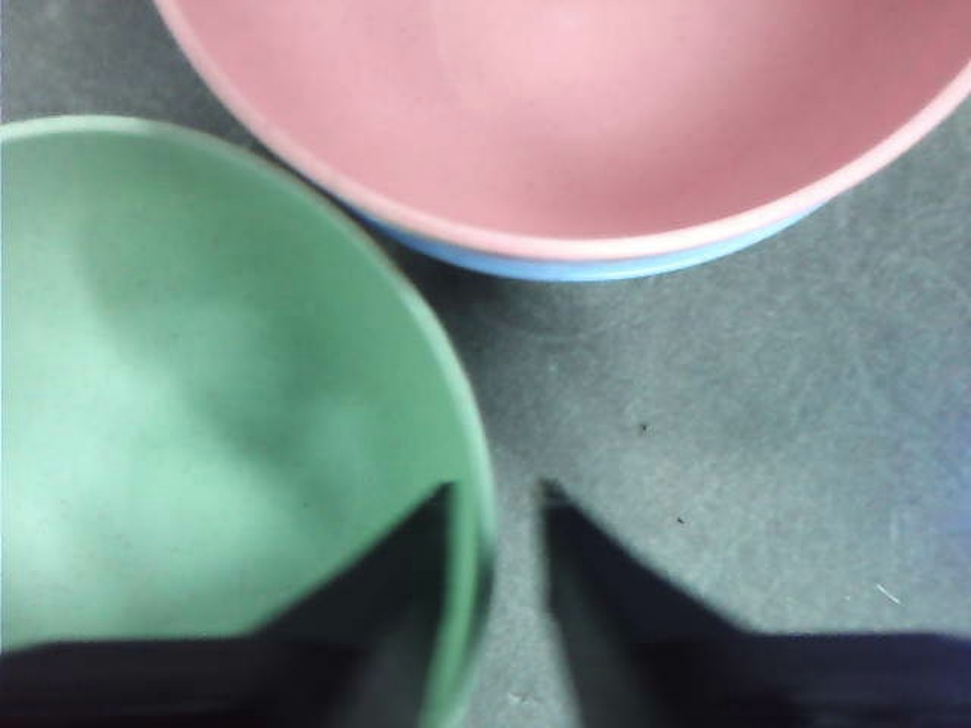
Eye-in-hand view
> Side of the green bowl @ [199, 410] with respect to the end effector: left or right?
My answer: left.
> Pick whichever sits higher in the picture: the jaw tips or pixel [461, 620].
In the picture, the jaw tips appear higher than pixel [461, 620].
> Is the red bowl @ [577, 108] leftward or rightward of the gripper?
Pretty sure it's right.
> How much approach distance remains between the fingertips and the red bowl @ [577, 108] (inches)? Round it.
About 4 in.
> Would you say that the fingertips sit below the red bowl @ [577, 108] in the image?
Yes.
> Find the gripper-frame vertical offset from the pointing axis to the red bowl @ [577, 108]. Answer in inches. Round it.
It's 3 in up.
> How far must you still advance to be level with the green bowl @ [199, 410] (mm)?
Around 75 mm forward.
